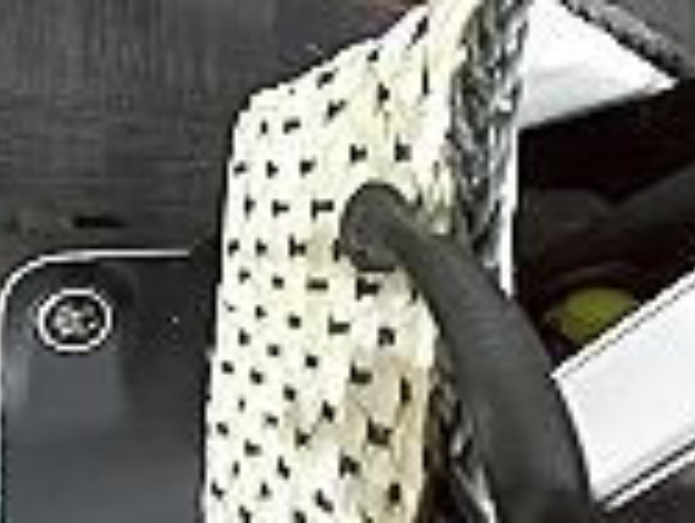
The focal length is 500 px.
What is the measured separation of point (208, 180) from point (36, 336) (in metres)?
0.386

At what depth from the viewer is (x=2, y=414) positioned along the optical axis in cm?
40.7

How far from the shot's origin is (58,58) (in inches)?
25.56

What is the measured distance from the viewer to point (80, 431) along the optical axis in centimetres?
43.2

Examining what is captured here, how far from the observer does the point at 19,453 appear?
411 millimetres

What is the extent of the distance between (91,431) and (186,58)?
0.520m

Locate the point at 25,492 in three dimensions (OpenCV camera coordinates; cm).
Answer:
(-25.8, 18.6, 41.1)

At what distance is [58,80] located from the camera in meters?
0.651

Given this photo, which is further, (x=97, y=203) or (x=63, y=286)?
(x=97, y=203)

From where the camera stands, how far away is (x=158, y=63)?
2.328 feet

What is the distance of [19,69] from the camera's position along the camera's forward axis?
0.631 m

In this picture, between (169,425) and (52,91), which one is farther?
(52,91)

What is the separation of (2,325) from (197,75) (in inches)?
18.09

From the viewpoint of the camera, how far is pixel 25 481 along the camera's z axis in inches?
16.20

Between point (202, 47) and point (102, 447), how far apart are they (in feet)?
1.819

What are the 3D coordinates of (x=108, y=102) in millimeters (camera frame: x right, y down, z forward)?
(-312, -208, 682)
